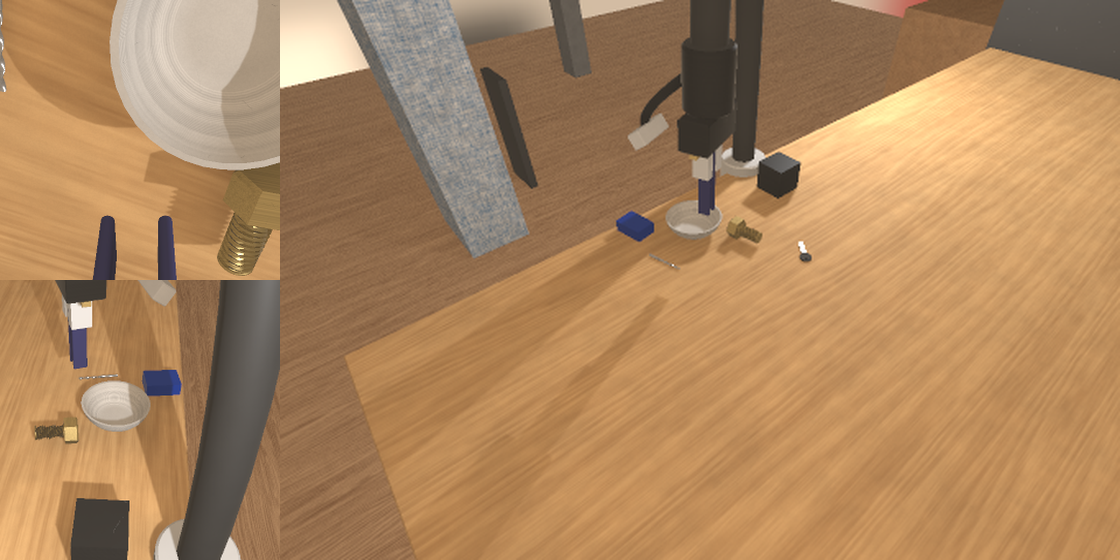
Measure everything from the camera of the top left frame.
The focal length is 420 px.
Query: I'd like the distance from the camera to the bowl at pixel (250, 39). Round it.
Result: 17 cm
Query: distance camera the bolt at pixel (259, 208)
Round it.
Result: 18 cm
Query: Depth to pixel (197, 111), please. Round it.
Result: 18 cm
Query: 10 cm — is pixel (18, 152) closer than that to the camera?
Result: No
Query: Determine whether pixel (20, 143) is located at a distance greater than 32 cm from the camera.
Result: No
